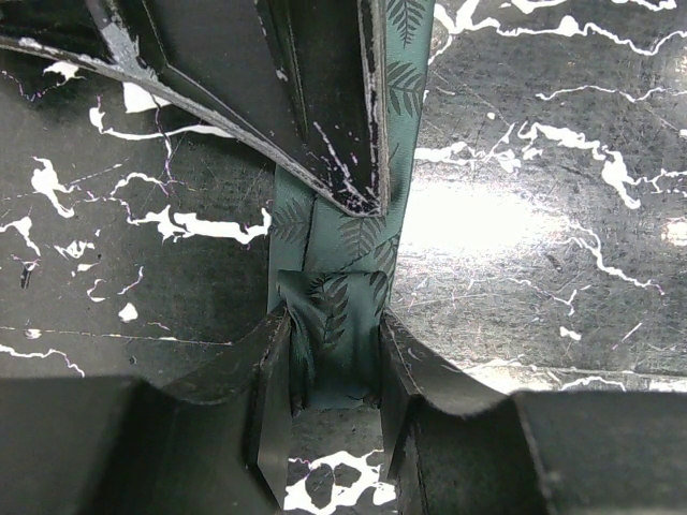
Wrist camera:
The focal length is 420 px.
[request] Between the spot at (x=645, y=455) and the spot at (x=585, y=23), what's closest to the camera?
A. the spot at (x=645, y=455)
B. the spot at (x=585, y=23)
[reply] A.
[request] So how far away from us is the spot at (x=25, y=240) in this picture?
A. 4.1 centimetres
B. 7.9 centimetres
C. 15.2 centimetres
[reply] C.
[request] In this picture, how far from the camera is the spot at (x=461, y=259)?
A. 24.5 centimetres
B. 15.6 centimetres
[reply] B.
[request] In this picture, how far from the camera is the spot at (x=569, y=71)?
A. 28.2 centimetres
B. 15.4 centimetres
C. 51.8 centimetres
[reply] B.
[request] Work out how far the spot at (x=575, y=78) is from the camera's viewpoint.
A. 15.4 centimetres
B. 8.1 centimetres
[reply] A.
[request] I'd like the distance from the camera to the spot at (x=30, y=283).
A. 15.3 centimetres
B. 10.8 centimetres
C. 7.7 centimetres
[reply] A.
